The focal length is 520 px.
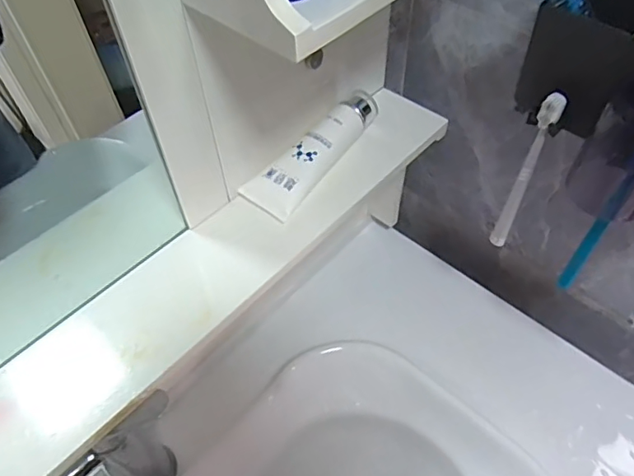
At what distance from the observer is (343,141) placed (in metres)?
0.509

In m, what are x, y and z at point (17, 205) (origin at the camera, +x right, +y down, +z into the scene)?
(-0.450, -0.049, 0.787)

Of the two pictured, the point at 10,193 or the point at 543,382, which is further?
the point at 10,193

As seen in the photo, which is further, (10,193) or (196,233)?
(10,193)

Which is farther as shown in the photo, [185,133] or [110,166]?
[110,166]

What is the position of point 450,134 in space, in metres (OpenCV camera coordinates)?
(0.166, -0.128, 0.645)

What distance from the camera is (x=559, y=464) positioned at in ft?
1.911

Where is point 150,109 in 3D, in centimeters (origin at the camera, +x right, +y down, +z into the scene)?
(-11.9, -9.2, 37.3)

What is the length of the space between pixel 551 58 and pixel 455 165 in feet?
0.861

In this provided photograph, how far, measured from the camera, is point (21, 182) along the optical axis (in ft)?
2.660

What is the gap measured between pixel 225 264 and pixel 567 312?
479 mm

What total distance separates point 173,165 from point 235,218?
87 mm

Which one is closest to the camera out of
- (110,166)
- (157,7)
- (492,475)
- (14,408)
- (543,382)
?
(157,7)

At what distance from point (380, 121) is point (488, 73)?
0.126 m

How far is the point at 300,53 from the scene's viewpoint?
295 mm

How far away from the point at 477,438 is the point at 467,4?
17.64 inches

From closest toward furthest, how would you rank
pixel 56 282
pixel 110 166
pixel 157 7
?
pixel 157 7, pixel 56 282, pixel 110 166

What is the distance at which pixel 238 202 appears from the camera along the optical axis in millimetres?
492

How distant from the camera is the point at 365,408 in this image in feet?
1.947

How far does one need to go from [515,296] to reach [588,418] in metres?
0.196

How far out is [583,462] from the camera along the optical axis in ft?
1.902

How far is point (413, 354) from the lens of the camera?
659 mm

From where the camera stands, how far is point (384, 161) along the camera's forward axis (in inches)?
20.43
